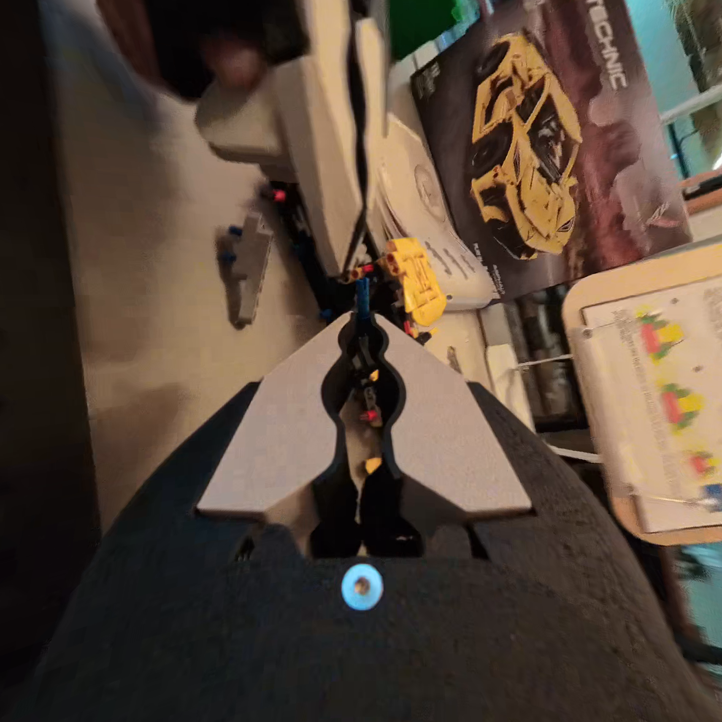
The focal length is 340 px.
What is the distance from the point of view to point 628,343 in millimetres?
419

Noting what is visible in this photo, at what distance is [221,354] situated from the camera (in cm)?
17.9

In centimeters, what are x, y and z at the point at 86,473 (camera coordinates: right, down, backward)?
(-9.1, 3.7, -11.6)

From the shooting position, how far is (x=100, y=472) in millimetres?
130

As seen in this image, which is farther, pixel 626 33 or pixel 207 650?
pixel 626 33

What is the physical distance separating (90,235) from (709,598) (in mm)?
4747

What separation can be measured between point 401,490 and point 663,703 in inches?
1.69

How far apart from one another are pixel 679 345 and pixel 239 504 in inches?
21.16

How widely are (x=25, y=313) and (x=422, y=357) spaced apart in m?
0.13

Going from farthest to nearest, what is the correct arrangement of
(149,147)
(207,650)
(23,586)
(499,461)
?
(149,147) → (23,586) → (499,461) → (207,650)

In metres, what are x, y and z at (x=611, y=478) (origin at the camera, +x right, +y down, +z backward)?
(0.310, 0.144, -0.414)

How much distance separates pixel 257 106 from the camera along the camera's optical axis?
0.11 m

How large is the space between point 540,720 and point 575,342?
0.47m

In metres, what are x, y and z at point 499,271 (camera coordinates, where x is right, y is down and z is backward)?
(0.215, -0.138, -0.515)

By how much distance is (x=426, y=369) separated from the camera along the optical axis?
0.328ft

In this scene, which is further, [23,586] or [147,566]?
[23,586]

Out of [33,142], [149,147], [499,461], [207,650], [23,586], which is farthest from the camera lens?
[149,147]

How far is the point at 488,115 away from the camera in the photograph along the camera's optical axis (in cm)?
47.4

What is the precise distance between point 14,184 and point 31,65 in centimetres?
5.5

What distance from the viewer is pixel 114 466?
0.440ft

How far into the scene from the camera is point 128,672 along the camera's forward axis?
0.04 meters

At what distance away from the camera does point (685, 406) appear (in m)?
0.40

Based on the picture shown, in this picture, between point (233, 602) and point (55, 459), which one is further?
point (55, 459)
